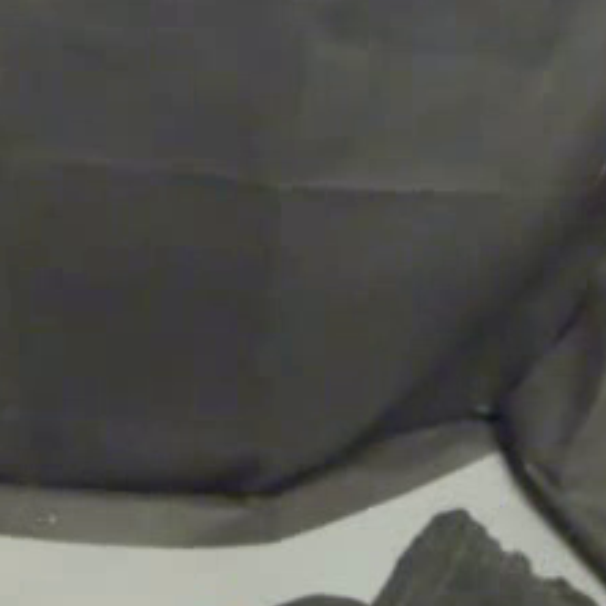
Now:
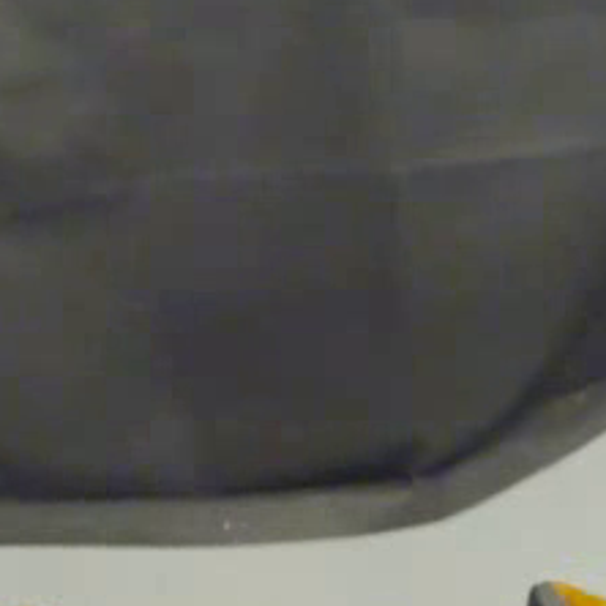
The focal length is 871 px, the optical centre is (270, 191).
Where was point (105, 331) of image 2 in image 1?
out of view
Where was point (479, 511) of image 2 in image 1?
[306, 538]
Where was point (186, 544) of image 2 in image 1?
[0, 534]
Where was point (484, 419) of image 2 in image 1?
[320, 444]
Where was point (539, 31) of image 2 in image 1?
[448, 64]
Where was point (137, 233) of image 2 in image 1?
out of view
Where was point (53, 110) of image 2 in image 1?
out of view
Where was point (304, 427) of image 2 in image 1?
[136, 429]
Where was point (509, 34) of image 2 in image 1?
[417, 62]
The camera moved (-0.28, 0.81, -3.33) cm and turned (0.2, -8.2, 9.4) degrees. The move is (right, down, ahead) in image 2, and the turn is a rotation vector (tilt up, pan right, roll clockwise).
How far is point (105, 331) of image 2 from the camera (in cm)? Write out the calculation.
Match in image 1: out of view, so can't triangulate
Estimated depth ≈ 108.8 cm
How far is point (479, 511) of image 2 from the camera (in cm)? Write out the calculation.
Match in image 1: (306, 538)
Lens distortion: too large to triangulate
Estimated depth ≈ 104.3 cm
